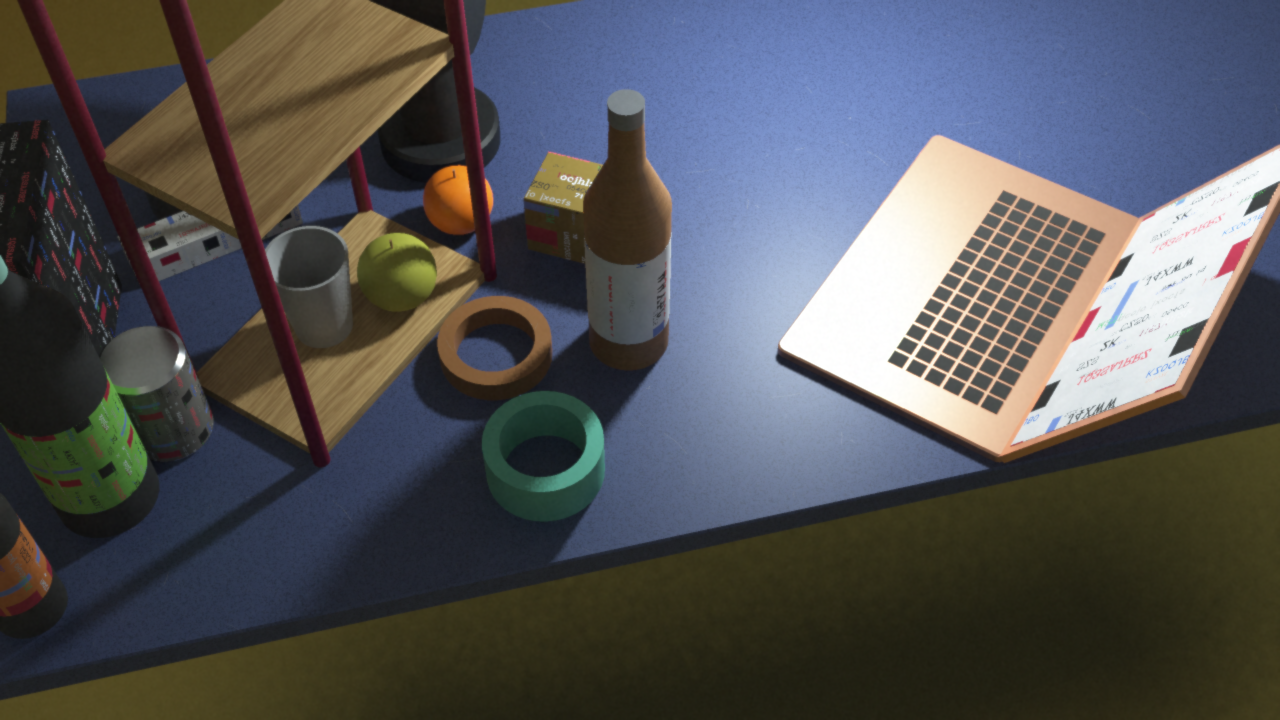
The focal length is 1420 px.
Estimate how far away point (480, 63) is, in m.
1.60
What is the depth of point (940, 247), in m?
1.42
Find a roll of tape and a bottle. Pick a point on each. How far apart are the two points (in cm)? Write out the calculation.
Roll of tape: pixel (536, 422), depth ≈ 127.4 cm
Bottle: pixel (627, 245), depth ≈ 119.8 cm
Gap across the image ≈ 17.3 cm
Depth gap = 127.4 − 119.8 = 7.6 cm
Straight-line distance = √(gap across the image² + depth gap²) = √(17.3² + 7.6²) = 18.9 cm
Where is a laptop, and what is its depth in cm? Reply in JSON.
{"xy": [1030, 299], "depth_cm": 137.2}
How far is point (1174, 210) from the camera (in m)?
1.38
